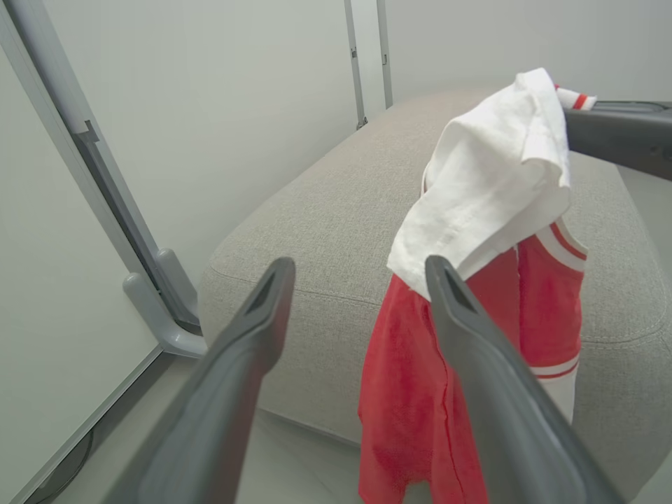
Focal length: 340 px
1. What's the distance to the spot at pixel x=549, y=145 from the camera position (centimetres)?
Roughly 11.7 cm.
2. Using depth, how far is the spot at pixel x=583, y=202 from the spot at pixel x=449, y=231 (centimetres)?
Somewhere around 32.1 cm.
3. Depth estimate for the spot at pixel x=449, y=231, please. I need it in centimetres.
Roughly 14.9 cm from the viewpoint.
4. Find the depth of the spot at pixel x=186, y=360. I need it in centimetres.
It's about 79.3 cm away.
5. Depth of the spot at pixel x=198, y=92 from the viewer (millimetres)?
The depth is 730 mm.
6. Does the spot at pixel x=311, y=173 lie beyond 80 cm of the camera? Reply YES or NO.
NO
